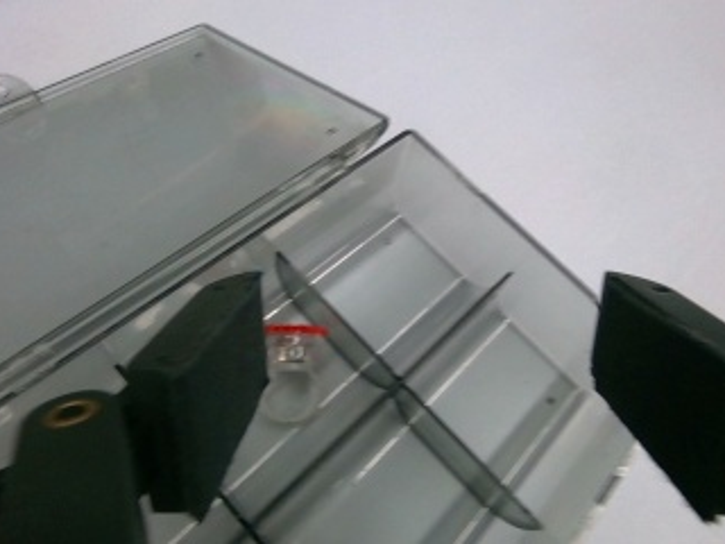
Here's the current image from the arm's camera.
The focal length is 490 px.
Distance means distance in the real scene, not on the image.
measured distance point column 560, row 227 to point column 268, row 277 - 13.4cm
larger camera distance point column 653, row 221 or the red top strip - point column 653, row 221
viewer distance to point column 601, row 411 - 18.6cm
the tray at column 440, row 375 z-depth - 18.2cm
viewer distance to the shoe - shoe not visible
